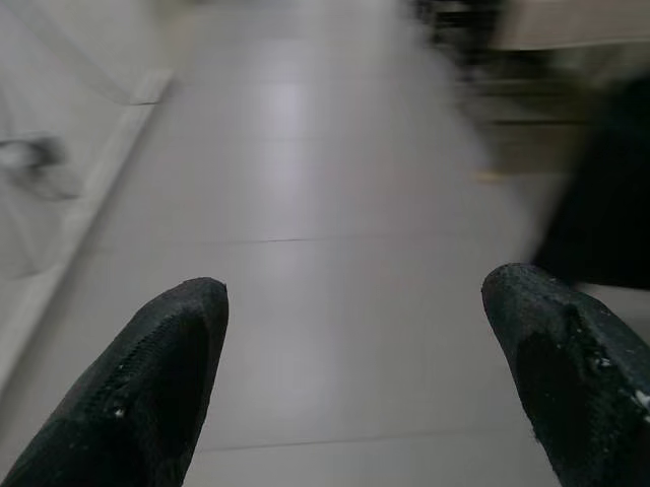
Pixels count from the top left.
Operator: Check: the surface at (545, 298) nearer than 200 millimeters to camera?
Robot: yes
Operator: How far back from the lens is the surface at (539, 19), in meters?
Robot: 0.895 meters
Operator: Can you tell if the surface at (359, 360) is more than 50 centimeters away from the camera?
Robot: yes
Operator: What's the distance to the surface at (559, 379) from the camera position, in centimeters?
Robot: 7.0 centimeters
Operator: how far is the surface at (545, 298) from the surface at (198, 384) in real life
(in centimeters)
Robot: 6.8 centimeters
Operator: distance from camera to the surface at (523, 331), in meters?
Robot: 0.081 meters
